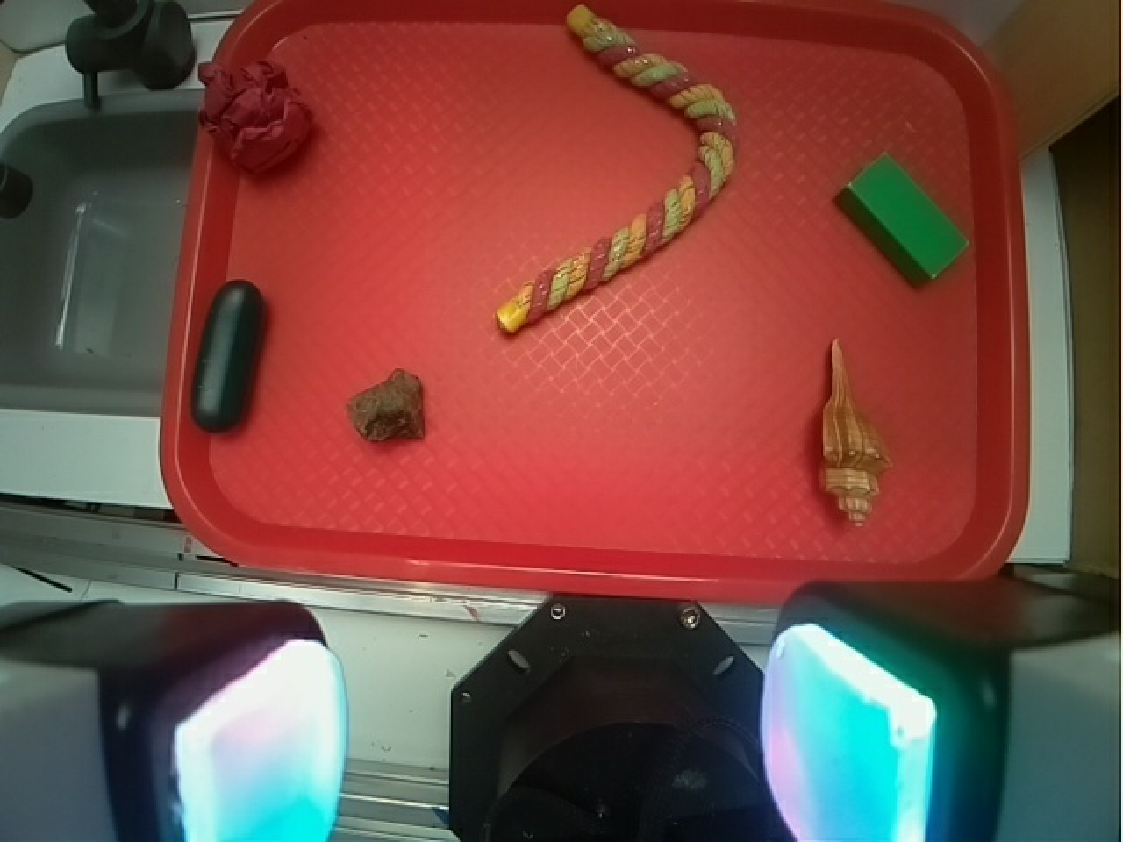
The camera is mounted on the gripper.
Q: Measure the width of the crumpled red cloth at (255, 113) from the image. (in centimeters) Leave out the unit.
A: 5.1
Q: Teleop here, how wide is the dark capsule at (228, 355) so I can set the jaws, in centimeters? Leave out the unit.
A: 2.5
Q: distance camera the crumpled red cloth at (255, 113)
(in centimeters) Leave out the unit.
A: 25.8
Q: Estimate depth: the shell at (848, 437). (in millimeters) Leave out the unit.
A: 254
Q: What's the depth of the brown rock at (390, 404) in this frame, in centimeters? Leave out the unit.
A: 25.2
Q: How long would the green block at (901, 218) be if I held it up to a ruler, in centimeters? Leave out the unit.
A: 6.2
